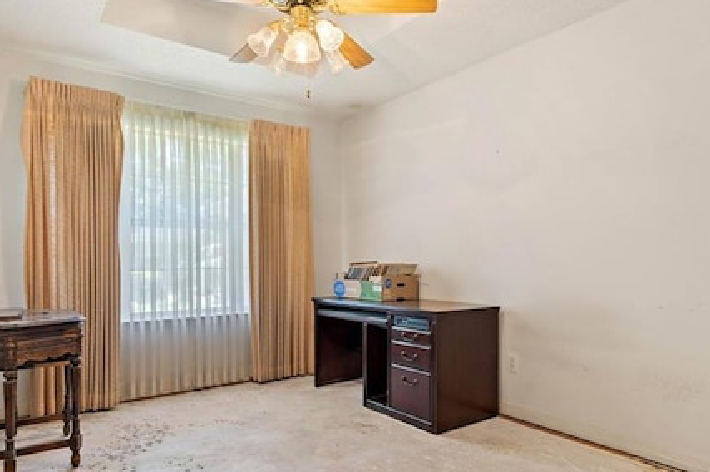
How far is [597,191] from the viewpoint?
292 centimetres

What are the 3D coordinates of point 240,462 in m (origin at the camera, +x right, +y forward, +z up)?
(-0.60, 2.58, -1.19)

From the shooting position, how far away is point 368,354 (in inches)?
144

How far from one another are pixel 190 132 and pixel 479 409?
119 inches

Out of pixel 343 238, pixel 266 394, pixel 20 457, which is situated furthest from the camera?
pixel 343 238

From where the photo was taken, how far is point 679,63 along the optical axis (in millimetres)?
2603

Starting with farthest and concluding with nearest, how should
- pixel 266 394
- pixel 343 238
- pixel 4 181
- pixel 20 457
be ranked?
pixel 343 238, pixel 266 394, pixel 4 181, pixel 20 457

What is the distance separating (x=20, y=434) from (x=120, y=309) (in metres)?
0.96

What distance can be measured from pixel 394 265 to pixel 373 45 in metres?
1.61

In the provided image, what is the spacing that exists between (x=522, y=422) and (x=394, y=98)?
2.76 m

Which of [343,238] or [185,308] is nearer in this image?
[185,308]

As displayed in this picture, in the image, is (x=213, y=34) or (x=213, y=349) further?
(x=213, y=349)

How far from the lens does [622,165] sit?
2812 mm

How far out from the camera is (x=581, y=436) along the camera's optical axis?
293 cm

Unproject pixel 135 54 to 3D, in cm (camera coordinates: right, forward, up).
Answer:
(-148, 340, 122)

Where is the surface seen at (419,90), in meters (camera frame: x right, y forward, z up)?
(0.53, 4.14, 1.18)

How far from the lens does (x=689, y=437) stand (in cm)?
248

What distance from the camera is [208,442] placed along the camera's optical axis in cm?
287

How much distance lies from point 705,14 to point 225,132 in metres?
3.31

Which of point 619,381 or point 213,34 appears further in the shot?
point 213,34

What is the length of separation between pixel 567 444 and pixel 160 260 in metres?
3.07

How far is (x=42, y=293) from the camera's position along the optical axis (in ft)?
10.7

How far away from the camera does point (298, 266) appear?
179 inches
